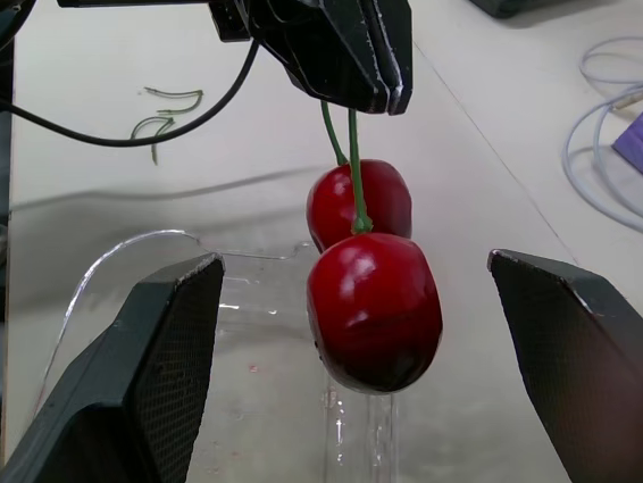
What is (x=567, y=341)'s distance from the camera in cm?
7.3

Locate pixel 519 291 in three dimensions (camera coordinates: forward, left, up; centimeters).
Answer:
(9.2, -4.1, -1.0)

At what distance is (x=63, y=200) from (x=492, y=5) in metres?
0.476

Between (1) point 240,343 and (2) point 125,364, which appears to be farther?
(1) point 240,343

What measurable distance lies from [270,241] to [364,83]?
0.811 feet

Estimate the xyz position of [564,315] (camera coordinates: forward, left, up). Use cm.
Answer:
(7.4, -4.0, -1.2)

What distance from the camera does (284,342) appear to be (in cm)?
27.8

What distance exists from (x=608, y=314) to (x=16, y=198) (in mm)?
367

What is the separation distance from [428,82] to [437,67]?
2.7cm

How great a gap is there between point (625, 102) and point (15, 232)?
0.545m

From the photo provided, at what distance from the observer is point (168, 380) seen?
68 millimetres

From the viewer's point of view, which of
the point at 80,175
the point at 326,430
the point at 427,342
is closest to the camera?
the point at 427,342

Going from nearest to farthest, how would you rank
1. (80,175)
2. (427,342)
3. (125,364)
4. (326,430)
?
(125,364)
(427,342)
(326,430)
(80,175)

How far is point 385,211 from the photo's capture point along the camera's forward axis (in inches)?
4.22

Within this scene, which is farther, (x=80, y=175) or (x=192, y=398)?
(x=80, y=175)

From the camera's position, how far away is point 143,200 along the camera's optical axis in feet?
1.069

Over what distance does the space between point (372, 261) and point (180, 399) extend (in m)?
0.040

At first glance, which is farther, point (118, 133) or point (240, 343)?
point (118, 133)

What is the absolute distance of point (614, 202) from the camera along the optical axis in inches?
14.47

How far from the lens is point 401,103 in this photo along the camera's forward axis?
7.7cm

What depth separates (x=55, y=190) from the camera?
1.065 feet

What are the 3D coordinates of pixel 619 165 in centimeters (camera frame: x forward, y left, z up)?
(39.0, -26.3, 6.7)

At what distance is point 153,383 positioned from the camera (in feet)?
0.207
